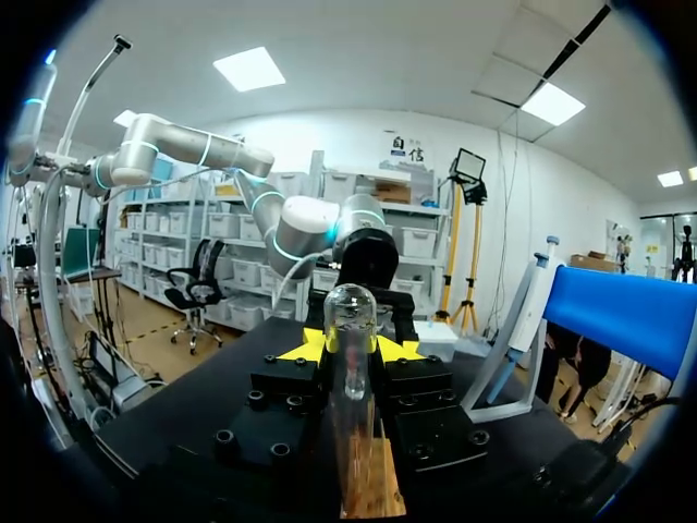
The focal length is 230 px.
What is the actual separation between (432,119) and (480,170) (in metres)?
1.124

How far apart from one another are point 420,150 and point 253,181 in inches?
86.31

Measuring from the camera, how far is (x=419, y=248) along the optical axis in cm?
180.5

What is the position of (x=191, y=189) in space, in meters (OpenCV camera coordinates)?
(-1.795, -0.726, 2.011)

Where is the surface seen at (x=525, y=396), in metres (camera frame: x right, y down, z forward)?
(0.306, 0.252, 0.262)

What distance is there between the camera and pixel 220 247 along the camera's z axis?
67.09 inches

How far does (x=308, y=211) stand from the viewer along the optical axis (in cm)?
39.0

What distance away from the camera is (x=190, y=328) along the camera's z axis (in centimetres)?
180.1

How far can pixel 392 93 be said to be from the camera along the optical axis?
1955 millimetres

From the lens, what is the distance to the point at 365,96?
207.9cm

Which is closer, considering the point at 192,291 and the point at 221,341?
the point at 192,291

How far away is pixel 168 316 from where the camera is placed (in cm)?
196.1

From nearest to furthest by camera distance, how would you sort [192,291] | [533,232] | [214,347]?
[192,291] < [214,347] < [533,232]

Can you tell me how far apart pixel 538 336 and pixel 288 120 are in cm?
300.2

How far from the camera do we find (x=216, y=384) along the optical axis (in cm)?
30.9

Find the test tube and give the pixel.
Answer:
[351,360]

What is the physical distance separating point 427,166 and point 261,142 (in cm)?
198.9

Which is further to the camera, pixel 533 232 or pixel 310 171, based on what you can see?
pixel 533 232
